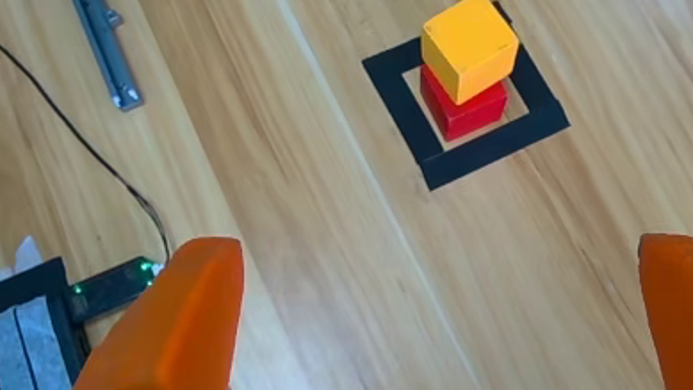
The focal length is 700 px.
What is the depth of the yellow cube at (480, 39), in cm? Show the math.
Real span ≈ 5.0 cm
Opposite edges: (432, 70), (507, 23)
Span in the image = √((507 − 432)² + (70 − 23)²) = 89 px
Distance from the camera = focal length × real span / span in the image = 700 × 5.0 / 89 = 39.3 cm
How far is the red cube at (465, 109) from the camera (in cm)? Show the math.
Real span ≈ 4.9 cm
Opposite edges: (424, 100), (499, 117)
Span in the image = √((499 − 424)² + (117 − 100)²) = 77 px
Distance from the camera = focal length × real span / span in the image = 700 × 4.9 / 77 = 44.5 cm
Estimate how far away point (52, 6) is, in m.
0.48
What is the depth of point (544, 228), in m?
0.44
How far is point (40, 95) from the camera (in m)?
0.46
